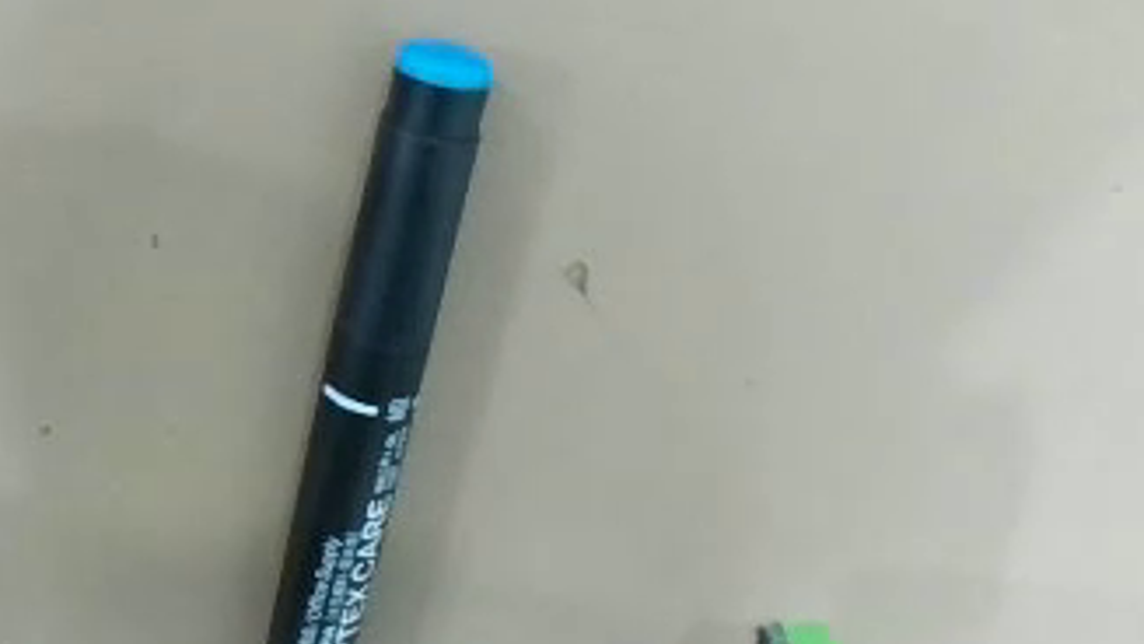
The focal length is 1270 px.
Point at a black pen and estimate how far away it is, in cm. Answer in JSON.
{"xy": [439, 89], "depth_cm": 11.3}
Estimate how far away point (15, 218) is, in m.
0.128
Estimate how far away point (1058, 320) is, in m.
0.131
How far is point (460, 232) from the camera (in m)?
0.129
